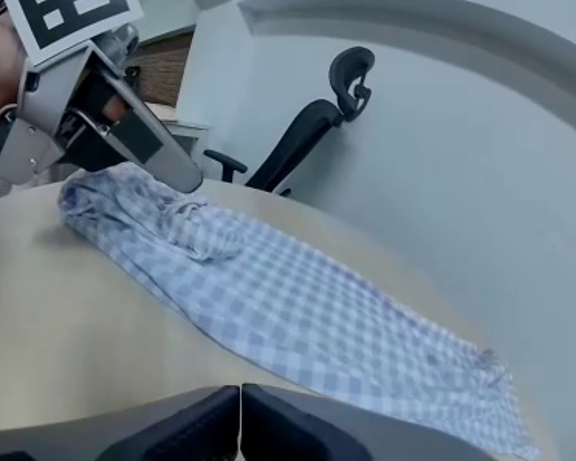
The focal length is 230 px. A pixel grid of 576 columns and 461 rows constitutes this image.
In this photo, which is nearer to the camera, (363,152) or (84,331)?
(84,331)

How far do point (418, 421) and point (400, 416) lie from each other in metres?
0.03

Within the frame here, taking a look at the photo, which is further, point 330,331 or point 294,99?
point 294,99

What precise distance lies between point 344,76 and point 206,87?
111.4 centimetres

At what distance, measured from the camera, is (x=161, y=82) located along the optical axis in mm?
2137

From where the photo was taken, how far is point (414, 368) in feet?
0.74

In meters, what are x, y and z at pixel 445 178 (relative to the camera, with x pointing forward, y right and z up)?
(0.728, 0.512, 0.179)

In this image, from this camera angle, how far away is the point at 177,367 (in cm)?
12.4

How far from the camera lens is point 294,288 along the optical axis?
0.26 meters

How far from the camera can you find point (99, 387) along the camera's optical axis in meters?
0.09

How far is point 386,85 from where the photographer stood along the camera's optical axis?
82.1 centimetres

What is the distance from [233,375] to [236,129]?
138.1 cm

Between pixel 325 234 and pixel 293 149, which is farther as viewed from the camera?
pixel 293 149

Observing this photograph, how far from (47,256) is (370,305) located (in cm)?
37.4

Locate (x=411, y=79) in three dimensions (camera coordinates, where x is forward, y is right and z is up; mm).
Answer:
(763, 445, 538)

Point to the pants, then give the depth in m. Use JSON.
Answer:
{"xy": [293, 303], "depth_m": 0.238}

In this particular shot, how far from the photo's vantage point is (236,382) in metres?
0.13

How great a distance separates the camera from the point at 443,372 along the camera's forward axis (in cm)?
24.3
